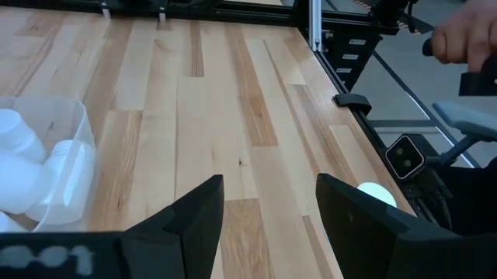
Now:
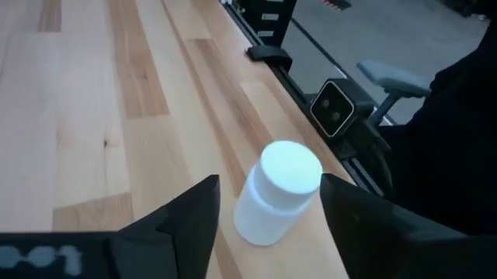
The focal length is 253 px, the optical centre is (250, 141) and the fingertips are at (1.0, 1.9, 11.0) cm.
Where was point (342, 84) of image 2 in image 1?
[414, 139]
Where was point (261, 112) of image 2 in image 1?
[344, 151]
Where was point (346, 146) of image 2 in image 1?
[414, 188]
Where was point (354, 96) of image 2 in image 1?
[424, 151]
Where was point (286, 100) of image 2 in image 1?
[365, 142]
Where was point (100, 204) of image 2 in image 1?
[241, 203]
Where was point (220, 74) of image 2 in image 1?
[313, 116]
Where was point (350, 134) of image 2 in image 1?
[418, 179]
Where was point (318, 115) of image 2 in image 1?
[392, 160]
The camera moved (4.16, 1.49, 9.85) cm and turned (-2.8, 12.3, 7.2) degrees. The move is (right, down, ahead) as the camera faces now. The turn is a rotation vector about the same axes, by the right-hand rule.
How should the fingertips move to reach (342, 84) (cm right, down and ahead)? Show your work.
Same point in image 1: (414, 139)
Lens distortion: small
Corrected for the turn = (414, 139) rotated by (2.8, -12.3, -7.2) degrees = (344, 112)
Parallax in y = 112 - 84 = 28 px
Pixels from centre = 112 - 141 = -29 px
Depth = (focal length × move down - pixels from centre × move ahead) / parallax = (253 × 1.49 - (-29) × 9.85) / 28 = (376.97 - (-285.65)) / 28 = 662.62 / 28 = 23.7 cm
Right of the camera = (x - centre x) × depth / focal length = (342 - 250) × 23.7 / 253 = 8.6 cm
Down from the camera = (y - centre y) × depth / focal length = (84 - 141) × 23.7 / 253 = -5.3 cm
Offset = (right, down, depth) - fingertips = (8.6, -5.3, 23.7) - (1.0, 1.9, 11.0) = (7.6, -7.2, 12.7) cm
Between the fingers? no
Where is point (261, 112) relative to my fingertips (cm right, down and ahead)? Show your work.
Same point in image 1: (344, 151)
Lens distortion: small
Corrected for the turn = (344, 151) rotated by (2.8, -12.3, -7.2) degrees = (286, 130)
Parallax in x = 286 - 261 = 25 px
Pixels from centre = 286 - 250 = 36 px
Depth = (focal length × move right - pixels from centre × move ahead) / parallax = (253 × 4.16 - 36 × 9.85) / 25 = (1052.48 - 354.6) / 25 = 697.88 / 25 = 27.9 cm
Right of the camera = (x - centre x) × depth / focal length = (261 - 250) × 27.9 / 253 = 1.2 cm
Down from the camera = (y - centre y) × depth / focal length = (112 - 141) × 27.9 / 253 = -3.2 cm
Offset = (right, down, depth) - fingertips = (1.2, -3.2, 27.9) - (1.0, 1.9, 11.0) = (0.2, -5.1, 16.9) cm
Between the fingers? no
